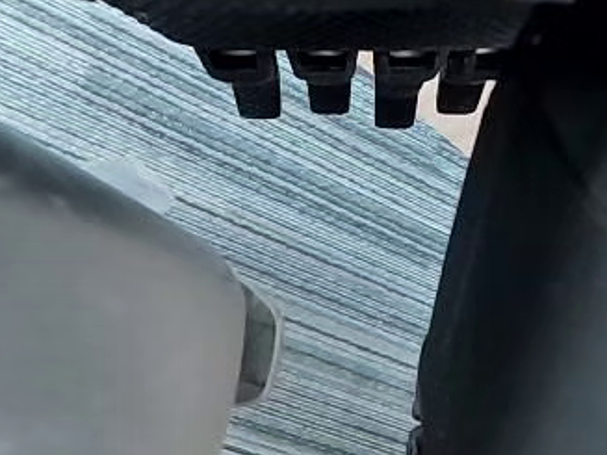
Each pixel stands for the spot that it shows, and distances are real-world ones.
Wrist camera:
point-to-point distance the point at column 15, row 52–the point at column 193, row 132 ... 6 inches
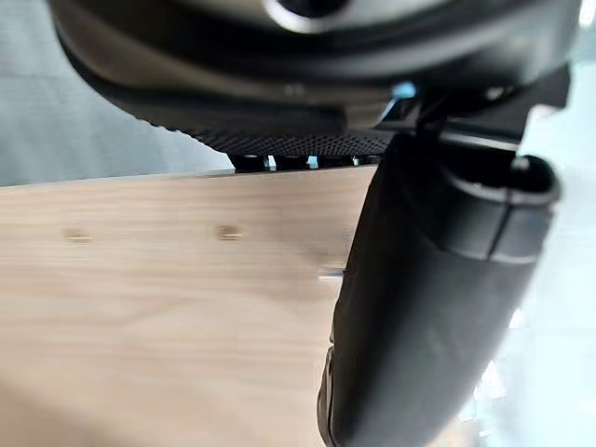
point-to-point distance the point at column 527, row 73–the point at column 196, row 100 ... 2 inches
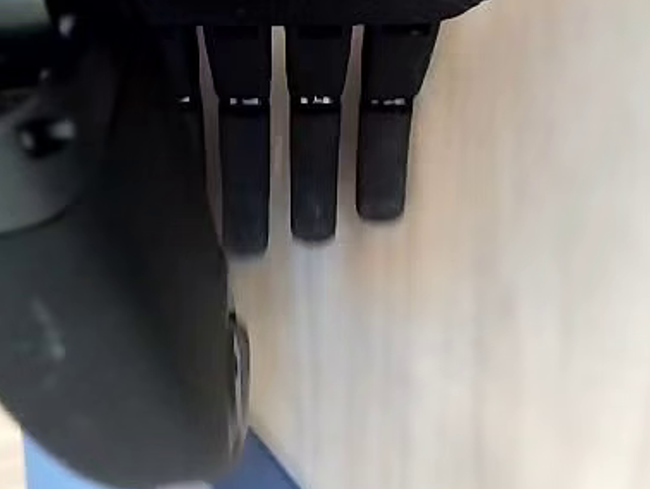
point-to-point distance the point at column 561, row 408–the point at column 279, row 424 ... 4 inches
